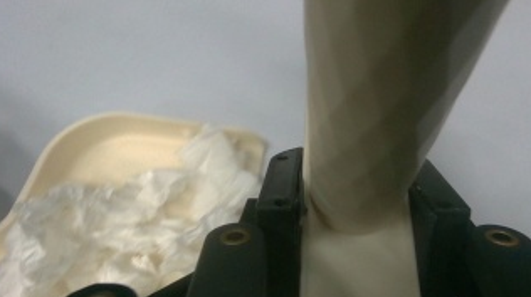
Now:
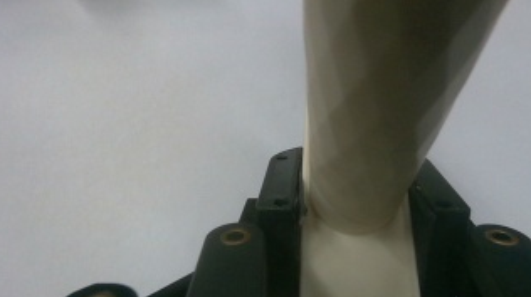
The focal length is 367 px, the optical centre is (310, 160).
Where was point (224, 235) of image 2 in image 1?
on the gripper
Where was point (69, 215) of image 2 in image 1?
out of view
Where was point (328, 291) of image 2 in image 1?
moved
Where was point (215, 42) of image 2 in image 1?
hidden
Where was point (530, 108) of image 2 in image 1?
out of view
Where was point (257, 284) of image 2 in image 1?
on the gripper
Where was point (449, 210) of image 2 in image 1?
on the gripper
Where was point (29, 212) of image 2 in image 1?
out of view
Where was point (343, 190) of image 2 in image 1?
on the gripper
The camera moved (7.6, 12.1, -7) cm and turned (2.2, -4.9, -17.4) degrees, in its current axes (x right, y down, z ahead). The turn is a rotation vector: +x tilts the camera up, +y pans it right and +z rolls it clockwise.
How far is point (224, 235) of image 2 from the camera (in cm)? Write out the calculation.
Same point in image 1: it moves with the camera, so can't triangulate
Depth ≈ 7.3 cm
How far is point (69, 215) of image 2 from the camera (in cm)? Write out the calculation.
Same point in image 1: out of view, so can't triangulate
Depth ≈ 18.7 cm
